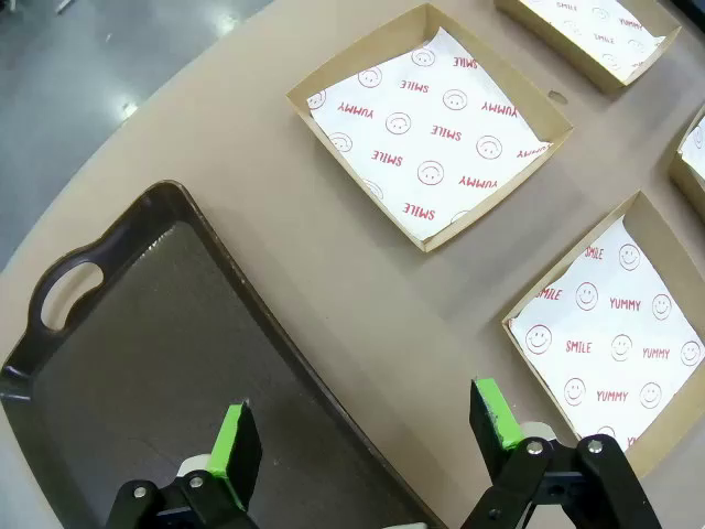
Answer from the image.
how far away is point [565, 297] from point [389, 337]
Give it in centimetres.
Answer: around 11.7 centimetres
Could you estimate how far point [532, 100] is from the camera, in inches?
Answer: around 9.4 inches
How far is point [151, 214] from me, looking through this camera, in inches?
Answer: around 10.6 inches
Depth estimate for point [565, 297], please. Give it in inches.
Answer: around 9.1 inches
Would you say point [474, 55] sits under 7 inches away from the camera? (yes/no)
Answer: no
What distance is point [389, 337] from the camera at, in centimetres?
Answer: around 24.2 centimetres
